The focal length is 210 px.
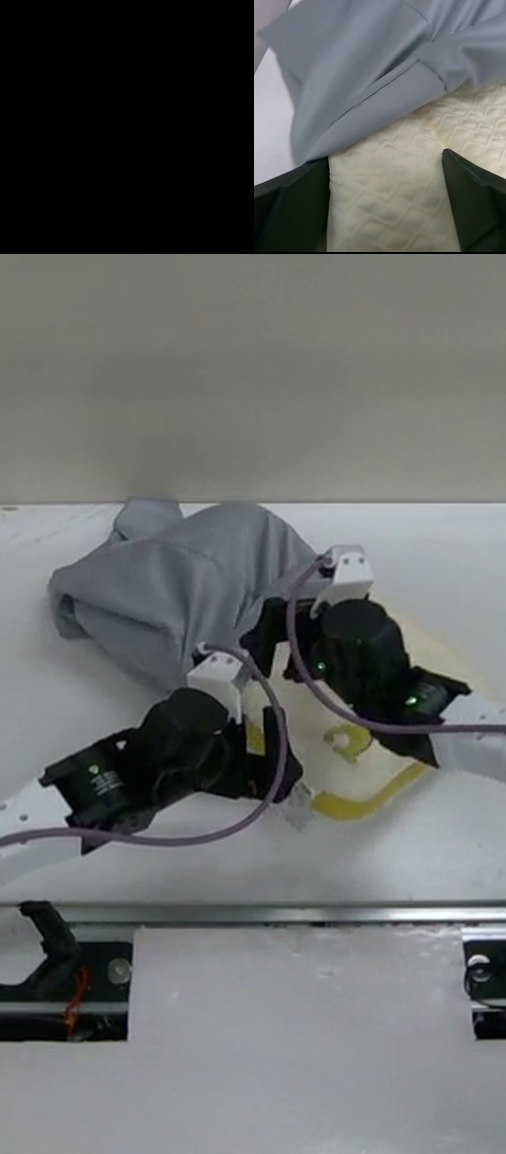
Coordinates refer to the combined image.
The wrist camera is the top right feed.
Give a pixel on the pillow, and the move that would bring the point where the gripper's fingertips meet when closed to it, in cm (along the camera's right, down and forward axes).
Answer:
[395, 204], offset (0.1, 2.3, -3.8)

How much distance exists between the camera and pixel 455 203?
11.3cm

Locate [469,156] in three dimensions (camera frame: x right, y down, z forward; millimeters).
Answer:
(59, 20, 131)

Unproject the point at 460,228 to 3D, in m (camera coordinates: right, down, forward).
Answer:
(0.043, 0.056, 0.107)

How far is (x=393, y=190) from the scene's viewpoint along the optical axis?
11.7cm

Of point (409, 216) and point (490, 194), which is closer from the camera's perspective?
point (490, 194)

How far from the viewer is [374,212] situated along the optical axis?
0.354 feet

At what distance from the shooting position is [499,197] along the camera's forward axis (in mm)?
64

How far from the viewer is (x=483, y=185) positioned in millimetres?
78

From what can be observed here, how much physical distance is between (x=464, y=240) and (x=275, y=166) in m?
0.387

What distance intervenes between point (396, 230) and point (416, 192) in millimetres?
24

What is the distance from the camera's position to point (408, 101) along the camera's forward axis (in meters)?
0.127

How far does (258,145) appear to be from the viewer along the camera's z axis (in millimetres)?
439

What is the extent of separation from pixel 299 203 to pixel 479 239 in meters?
0.080

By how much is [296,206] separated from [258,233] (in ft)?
0.079

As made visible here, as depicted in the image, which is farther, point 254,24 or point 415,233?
point 254,24

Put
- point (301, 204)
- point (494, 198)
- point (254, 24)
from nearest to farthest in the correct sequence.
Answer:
point (494, 198) < point (301, 204) < point (254, 24)

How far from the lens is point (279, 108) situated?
44.8cm
